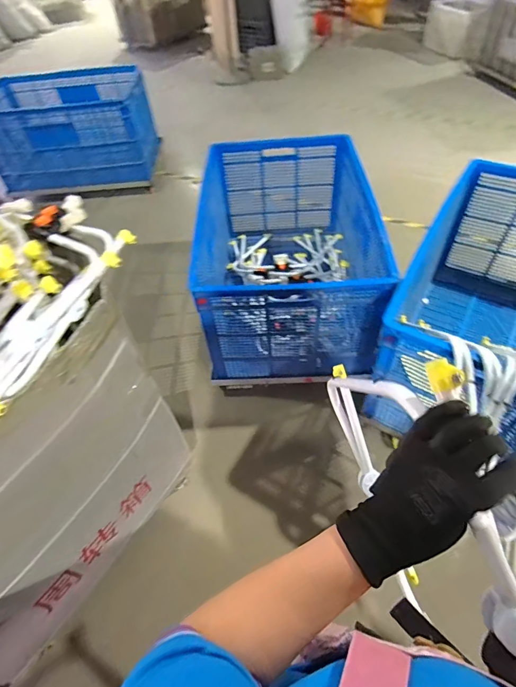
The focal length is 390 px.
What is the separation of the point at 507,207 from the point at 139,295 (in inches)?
75.71

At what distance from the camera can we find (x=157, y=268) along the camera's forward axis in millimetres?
2370

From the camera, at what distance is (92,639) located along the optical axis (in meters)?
1.28

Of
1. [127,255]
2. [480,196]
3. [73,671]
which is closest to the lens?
[73,671]

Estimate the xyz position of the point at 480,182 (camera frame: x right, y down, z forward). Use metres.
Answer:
(1.028, -0.744, 1.794)

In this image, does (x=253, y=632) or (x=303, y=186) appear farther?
(x=303, y=186)

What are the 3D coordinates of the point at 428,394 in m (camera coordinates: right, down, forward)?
(0.551, 0.164, 1.255)

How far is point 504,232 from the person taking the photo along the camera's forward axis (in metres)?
1.96

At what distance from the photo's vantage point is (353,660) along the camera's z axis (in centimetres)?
23.5

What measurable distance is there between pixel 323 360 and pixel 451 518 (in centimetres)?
135.6

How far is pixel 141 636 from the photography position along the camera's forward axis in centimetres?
133.0

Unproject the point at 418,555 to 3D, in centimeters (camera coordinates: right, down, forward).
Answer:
(12.6, 16.7, 30.5)

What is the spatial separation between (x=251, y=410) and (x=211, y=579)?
66.9 cm

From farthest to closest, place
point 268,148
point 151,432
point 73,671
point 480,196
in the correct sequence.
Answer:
point 268,148
point 480,196
point 73,671
point 151,432

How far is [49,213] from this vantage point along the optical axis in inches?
35.19

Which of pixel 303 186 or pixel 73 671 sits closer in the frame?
pixel 73 671

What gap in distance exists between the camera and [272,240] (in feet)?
7.95

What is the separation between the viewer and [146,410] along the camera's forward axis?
1.05 metres

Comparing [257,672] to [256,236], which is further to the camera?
[256,236]

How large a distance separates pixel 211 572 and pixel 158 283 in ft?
5.00

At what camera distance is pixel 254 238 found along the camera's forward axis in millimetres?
2397

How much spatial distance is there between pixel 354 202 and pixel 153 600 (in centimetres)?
188.1

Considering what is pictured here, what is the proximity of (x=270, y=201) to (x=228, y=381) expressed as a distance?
45.61 inches
